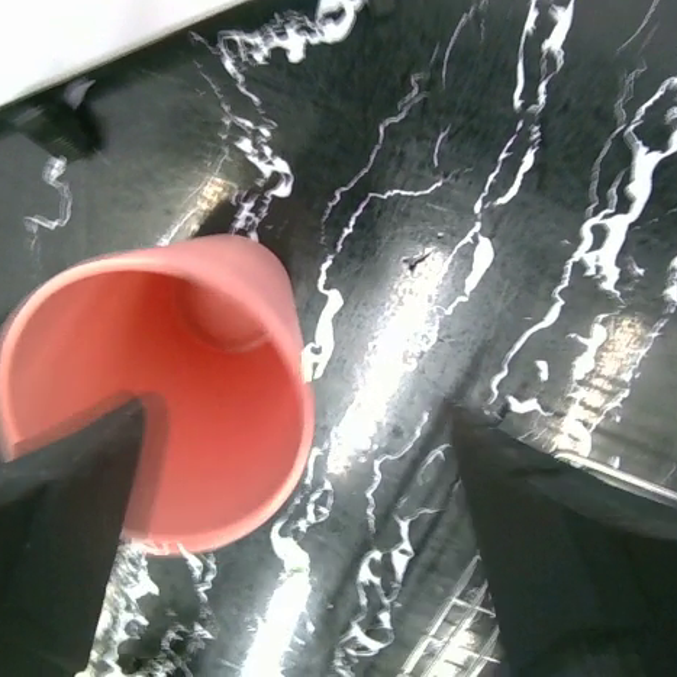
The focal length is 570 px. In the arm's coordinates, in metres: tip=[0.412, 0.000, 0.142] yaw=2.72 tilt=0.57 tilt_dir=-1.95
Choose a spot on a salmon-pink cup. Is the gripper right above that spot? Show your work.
Salmon-pink cup: pixel (186, 322)
Spot straight below the gripper: (299, 407)
Offset right in the image: about -0.060 m
Offset up in the image: about -0.014 m, ignoring height (the point only appears above the landing spot because of the viewpoint)
Image right, in the arm's axes = (cos(yaw), sin(yaw)) = (cos(2.72), sin(2.72)) = (-0.912, 0.409)
Image up, in the arm's axes = (-sin(yaw), cos(yaw)) = (-0.409, -0.912)
Move = offset right * image right + offset up * image up = -0.060 * (-0.912, 0.409) + (-0.014) * (-0.409, -0.912) = (0.060, -0.012) m
New position = tip + move = (0.412, 0.000) + (0.060, -0.012) = (0.472, -0.012) m
Distance to move = sqrt(0.060^2 + (-0.012)^2) = 0.061 m
Lined up (within 0.02 m)? 0.061 >= 0.02, so no
